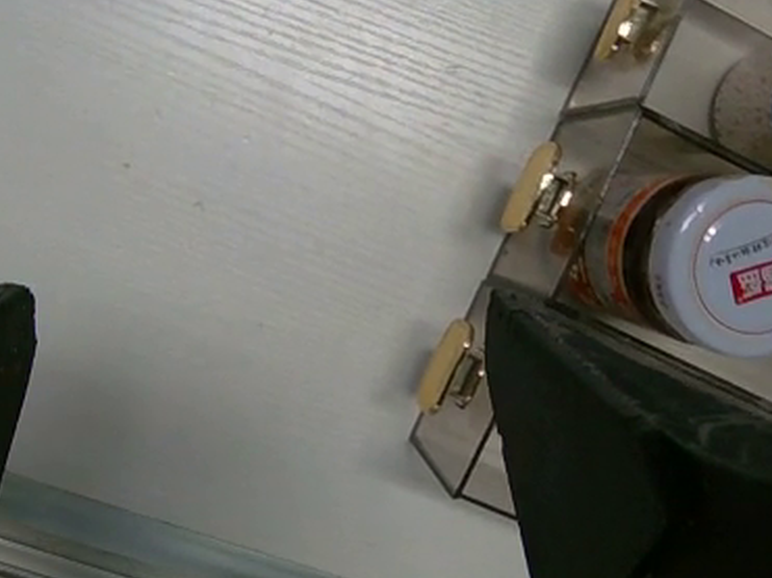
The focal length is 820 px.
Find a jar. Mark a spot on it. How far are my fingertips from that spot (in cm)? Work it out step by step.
Where the fingertips would meet: pixel (254, 303), depth ≈ 14.9 cm
Jar: pixel (748, 260), depth ≈ 26.7 cm
Ahead = object depth − fingertip depth = 26.7 − 14.9 = 11.8 cm
Right of the fingertips ≈ 15.8 cm
Down from the fingertips ≈ -0.1 cm
Distance = √(ahead² + right² + down²) = √(11.8² + 15.8² + (-0.1)²) = 19.7 cm
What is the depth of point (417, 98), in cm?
35.3
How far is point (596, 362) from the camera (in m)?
0.103
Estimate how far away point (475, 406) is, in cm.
32.2
